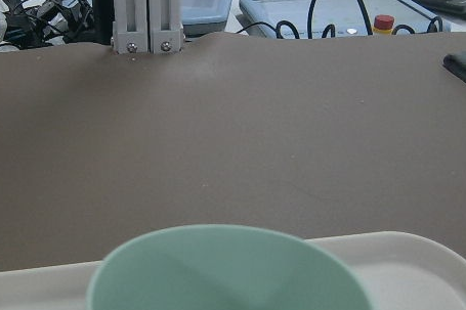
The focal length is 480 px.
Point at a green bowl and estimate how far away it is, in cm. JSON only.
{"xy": [205, 298], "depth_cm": 17.0}
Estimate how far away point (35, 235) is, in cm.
26.4
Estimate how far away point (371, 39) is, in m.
0.508
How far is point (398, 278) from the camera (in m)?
0.239
